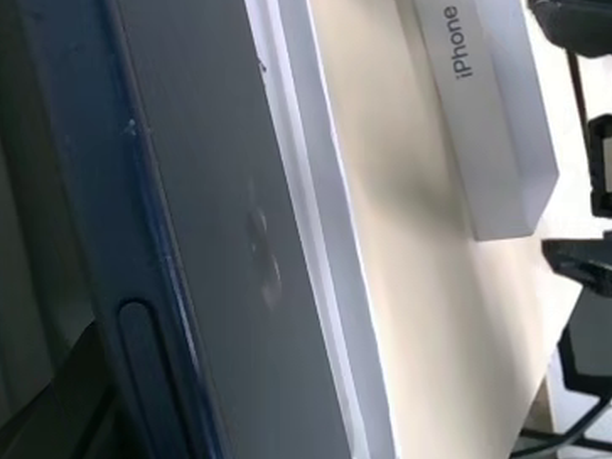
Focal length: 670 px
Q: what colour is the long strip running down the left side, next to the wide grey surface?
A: it's dark blue.
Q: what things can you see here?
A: an iphone box, a pale tabletop, a big grey and blue object, black gripper parts, a cable
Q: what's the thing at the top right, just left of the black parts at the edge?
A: it's a white iphone box.
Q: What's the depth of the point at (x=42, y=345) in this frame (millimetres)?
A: 100 millimetres
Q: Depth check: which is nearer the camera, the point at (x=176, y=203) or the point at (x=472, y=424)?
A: the point at (x=176, y=203)
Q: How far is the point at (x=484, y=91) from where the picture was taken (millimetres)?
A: 288 millimetres
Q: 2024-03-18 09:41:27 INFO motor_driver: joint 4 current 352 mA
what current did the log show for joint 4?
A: 352 mA
